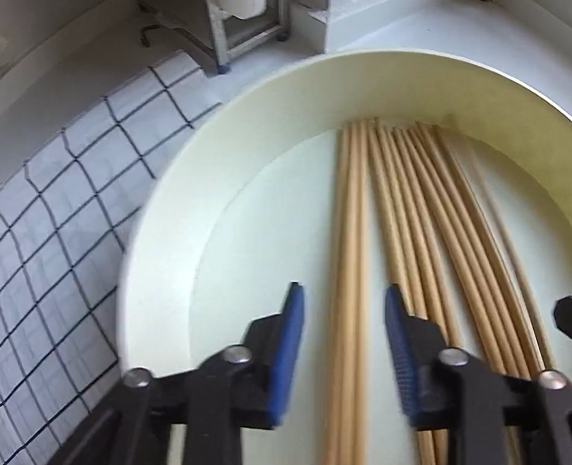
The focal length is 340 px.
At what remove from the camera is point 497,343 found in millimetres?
151

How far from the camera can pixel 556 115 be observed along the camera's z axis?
5.93 inches

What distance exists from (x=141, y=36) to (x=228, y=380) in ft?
1.271

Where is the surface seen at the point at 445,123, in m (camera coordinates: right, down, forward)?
(0.110, -0.077, 0.206)

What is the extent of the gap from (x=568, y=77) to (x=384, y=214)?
0.350 metres

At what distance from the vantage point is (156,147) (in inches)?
9.71

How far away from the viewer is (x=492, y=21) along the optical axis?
30.9cm

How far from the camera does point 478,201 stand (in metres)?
0.188

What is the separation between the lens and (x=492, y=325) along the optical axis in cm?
15.5

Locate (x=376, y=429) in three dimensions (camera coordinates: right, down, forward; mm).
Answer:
(41, 101, 145)

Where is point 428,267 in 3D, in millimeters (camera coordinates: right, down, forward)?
(77, 20, 170)

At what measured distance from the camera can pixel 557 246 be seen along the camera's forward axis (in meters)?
0.172

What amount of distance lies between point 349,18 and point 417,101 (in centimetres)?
12.8

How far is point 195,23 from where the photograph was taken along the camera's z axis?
0.278 metres

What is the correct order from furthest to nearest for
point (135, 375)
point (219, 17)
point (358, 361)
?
1. point (219, 17)
2. point (358, 361)
3. point (135, 375)

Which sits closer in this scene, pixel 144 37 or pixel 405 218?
pixel 405 218

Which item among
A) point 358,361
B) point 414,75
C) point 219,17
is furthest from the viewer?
point 219,17

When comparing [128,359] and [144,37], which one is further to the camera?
[144,37]

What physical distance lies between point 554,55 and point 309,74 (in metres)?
0.381

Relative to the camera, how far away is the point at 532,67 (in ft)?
0.899

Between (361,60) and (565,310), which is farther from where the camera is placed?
(361,60)

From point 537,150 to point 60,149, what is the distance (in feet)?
1.196

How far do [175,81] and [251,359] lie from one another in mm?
229
